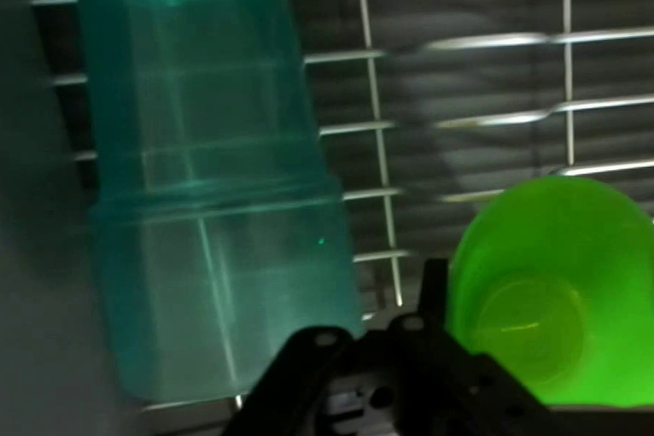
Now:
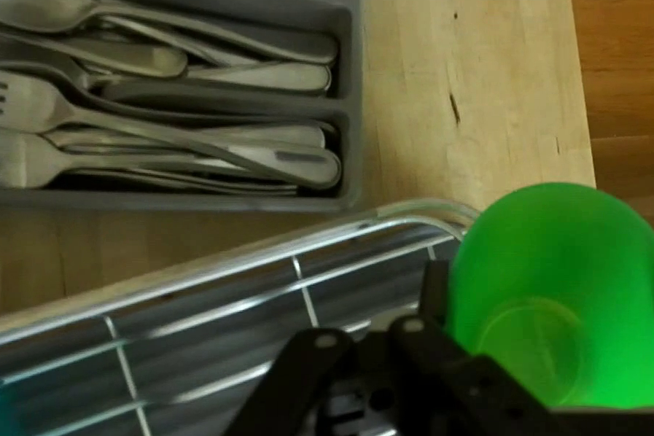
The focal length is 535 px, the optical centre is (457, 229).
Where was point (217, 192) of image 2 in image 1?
out of view
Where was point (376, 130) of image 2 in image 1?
out of view
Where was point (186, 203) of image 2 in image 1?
out of view
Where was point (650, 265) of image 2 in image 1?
moved
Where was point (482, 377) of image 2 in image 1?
on the gripper
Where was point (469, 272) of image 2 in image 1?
moved
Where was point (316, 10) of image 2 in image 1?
out of view
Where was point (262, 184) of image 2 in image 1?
out of view
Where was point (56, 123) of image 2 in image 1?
out of view
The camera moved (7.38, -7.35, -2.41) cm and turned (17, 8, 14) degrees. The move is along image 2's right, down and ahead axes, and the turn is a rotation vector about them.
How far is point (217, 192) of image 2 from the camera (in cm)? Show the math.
In image 1: out of view, so can't triangulate
Estimated depth ~ 30.4 cm
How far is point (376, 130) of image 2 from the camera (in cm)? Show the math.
In image 1: out of view, so can't triangulate
Estimated depth ~ 35.8 cm
